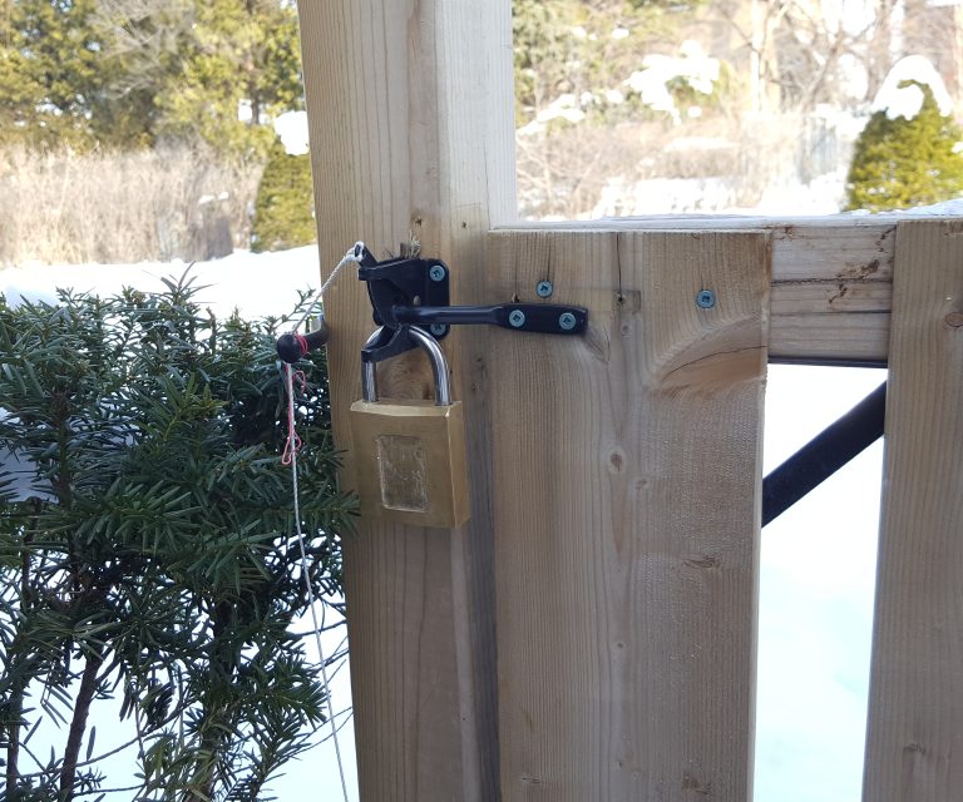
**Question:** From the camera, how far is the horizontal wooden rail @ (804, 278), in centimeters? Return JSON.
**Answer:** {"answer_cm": 71.5}

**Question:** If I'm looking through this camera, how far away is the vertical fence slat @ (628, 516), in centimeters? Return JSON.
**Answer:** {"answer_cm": 77.3}

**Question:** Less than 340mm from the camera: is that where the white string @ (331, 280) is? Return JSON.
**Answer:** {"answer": false}

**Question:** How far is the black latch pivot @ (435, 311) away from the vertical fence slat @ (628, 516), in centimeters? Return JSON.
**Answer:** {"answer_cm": 14.2}

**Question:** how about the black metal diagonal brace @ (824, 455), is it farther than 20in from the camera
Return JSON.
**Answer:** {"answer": true}

